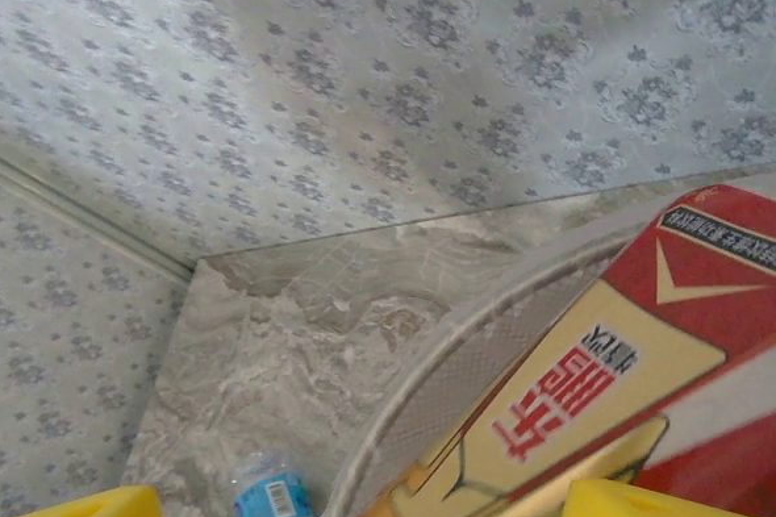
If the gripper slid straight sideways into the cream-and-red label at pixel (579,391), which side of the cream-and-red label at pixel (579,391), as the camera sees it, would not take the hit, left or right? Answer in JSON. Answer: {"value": "right"}
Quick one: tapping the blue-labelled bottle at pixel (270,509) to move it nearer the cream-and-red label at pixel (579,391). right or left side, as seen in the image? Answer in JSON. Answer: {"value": "left"}
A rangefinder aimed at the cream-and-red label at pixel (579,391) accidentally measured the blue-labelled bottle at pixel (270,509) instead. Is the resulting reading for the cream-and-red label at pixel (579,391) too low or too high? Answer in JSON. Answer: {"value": "too high"}
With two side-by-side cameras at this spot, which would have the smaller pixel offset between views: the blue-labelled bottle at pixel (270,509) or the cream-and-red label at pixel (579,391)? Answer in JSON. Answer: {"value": "the blue-labelled bottle"}
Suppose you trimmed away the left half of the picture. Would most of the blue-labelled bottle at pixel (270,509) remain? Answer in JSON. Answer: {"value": "no"}
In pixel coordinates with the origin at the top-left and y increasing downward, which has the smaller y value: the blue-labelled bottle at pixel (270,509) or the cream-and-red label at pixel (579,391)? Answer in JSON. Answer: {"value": "the cream-and-red label"}
